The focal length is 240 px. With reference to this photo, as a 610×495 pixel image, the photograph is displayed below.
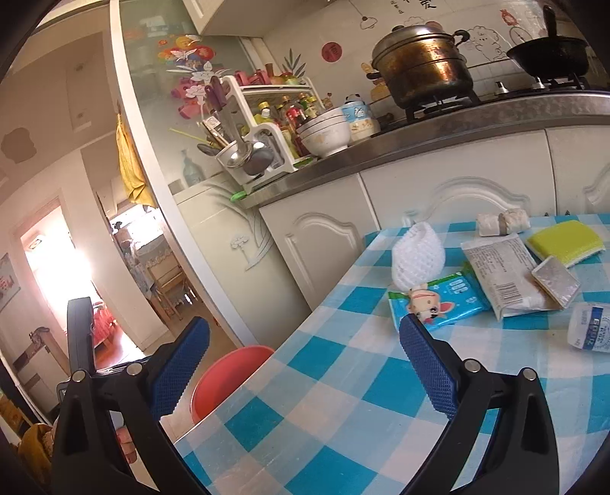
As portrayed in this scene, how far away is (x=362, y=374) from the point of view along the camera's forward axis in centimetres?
21.2

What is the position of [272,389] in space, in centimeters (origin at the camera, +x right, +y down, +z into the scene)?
(-4.1, 16.1, 23.9)

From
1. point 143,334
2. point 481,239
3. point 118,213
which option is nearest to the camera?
point 481,239

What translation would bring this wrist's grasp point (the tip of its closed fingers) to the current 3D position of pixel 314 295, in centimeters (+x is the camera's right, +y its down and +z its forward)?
(2.7, 12.2, 71.9)

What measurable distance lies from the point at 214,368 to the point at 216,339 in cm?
136.9

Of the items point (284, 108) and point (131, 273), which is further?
point (131, 273)

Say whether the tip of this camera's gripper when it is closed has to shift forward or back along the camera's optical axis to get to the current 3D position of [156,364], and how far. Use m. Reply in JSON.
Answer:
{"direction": "back", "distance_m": 0.062}

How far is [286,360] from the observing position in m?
0.278

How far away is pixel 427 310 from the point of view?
23.0 centimetres

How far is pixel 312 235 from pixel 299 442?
1.866ft

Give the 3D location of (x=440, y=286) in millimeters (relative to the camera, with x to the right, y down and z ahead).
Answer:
(161, 41, 248)

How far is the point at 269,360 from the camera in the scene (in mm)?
291

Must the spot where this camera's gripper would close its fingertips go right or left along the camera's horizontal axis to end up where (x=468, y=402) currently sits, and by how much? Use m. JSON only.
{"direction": "right", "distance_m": 0.048}

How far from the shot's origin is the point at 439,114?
0.308 meters

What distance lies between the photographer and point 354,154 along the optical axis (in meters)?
0.442

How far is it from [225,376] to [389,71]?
2.783ft

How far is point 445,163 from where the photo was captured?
356 millimetres

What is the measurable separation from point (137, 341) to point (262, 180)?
2.492 meters

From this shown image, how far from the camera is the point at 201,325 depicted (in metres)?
0.099

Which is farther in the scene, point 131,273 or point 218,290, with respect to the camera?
point 131,273

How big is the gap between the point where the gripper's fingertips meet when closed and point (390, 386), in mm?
131

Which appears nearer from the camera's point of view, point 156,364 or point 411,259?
point 156,364

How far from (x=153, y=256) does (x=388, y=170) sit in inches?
96.41

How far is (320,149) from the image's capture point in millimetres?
530

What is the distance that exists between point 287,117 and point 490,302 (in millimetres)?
728

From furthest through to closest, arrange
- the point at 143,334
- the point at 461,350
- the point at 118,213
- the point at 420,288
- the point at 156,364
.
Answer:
the point at 118,213 > the point at 143,334 > the point at 420,288 > the point at 461,350 > the point at 156,364

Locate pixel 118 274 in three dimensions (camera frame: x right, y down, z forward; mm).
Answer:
(-1972, 237, 1866)
